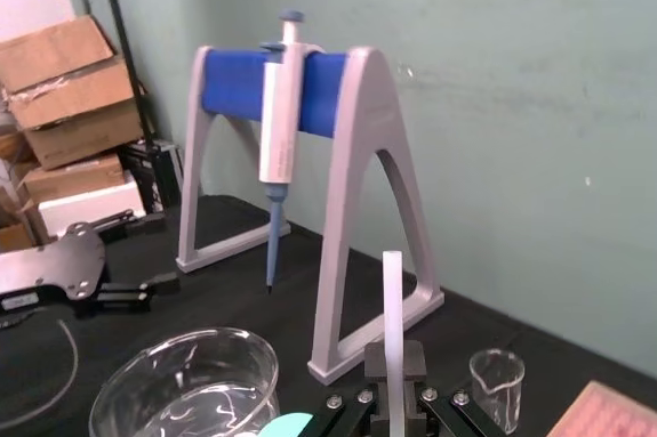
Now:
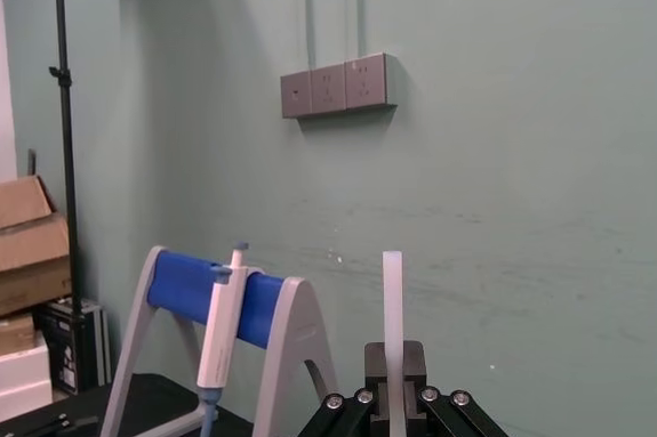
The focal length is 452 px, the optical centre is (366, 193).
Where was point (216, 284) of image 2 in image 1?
[268, 64]
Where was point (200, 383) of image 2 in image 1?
[263, 179]
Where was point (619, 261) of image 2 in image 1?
out of view
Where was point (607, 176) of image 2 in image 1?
out of view
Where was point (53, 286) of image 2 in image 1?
[130, 129]
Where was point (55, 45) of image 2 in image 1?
out of view
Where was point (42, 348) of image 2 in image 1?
[132, 184]
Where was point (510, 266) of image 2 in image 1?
[625, 58]
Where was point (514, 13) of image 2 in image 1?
out of view
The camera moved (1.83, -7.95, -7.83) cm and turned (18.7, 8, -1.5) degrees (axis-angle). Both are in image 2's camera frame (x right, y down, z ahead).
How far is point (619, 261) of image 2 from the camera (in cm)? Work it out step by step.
Same point in image 1: out of view, so can't triangulate
Depth ≈ 59.3 cm
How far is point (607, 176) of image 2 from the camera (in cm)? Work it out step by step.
Same point in image 1: out of view, so can't triangulate
Depth ≈ 59.7 cm
